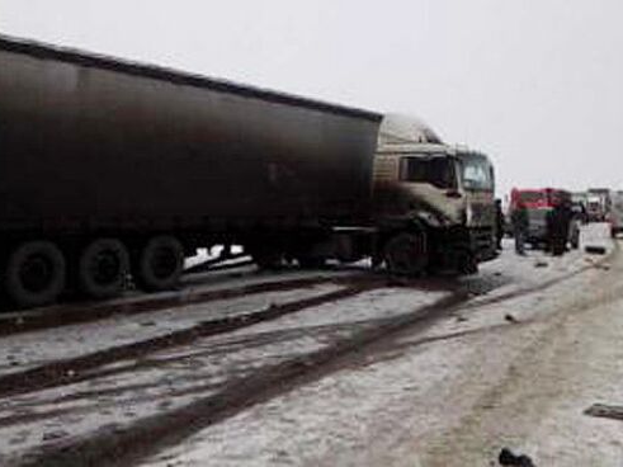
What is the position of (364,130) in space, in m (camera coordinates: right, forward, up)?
(1.26, 22.09, 2.45)

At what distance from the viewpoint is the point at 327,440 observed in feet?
22.0

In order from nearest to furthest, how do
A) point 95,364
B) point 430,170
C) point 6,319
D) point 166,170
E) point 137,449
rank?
point 137,449 < point 95,364 < point 6,319 < point 166,170 < point 430,170

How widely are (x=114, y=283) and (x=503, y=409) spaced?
9292mm

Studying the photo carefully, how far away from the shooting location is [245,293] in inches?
655

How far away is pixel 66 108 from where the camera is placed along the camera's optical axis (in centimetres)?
1413

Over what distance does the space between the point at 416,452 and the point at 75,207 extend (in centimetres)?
927

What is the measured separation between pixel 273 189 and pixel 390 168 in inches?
133

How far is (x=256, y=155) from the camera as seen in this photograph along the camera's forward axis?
18.4 metres

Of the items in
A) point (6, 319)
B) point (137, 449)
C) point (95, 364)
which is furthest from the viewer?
point (6, 319)

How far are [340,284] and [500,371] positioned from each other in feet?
30.8

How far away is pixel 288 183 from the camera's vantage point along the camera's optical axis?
19561mm

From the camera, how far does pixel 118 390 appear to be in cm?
848

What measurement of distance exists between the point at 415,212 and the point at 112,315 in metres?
8.55

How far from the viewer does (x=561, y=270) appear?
75.2ft

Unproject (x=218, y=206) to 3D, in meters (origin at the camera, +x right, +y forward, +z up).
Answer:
(-1.73, 17.50, 0.51)

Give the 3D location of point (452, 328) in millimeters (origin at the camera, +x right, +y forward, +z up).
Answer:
(1930, 12736, -1296)

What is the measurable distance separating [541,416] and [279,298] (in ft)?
28.9

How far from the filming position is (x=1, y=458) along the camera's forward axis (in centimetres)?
629

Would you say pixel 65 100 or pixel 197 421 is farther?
pixel 65 100

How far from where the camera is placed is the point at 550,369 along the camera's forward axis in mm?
9504

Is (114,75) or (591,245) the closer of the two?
(114,75)

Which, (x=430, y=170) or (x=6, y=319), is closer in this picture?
(x=6, y=319)
